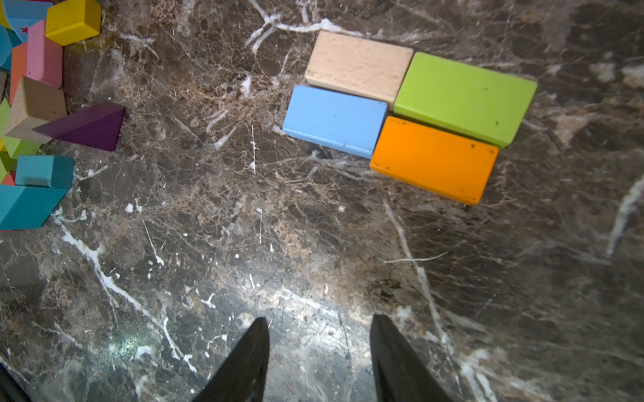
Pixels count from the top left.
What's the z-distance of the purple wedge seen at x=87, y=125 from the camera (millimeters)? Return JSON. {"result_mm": 190}
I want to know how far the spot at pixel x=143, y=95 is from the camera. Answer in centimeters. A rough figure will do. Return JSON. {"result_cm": 21}
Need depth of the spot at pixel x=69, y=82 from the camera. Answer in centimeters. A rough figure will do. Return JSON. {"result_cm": 24}
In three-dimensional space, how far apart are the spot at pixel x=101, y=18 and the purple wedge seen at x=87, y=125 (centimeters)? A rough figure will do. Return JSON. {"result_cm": 12}
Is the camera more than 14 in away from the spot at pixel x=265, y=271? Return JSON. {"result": false}
